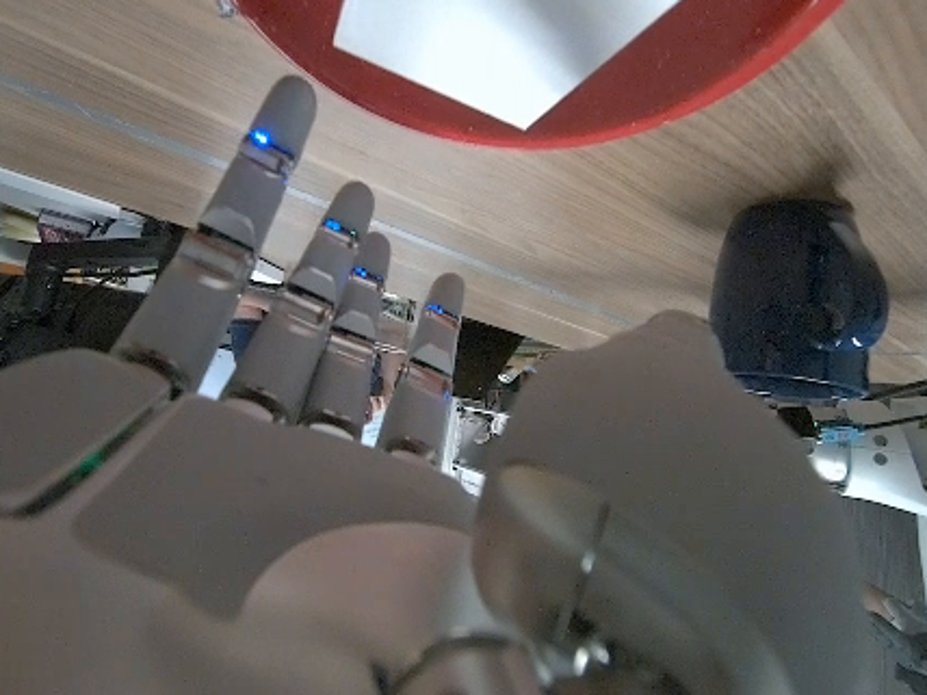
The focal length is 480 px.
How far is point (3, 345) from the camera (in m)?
0.78
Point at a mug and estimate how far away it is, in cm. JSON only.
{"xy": [798, 286], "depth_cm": 26.7}
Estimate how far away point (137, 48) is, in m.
0.27
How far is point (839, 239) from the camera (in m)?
0.26
